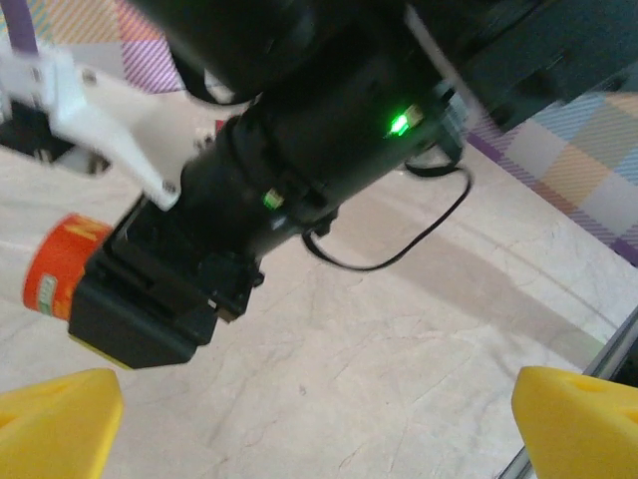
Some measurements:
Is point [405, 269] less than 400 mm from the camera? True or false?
false
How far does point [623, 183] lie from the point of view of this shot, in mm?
674 mm
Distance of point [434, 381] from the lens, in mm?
407 mm
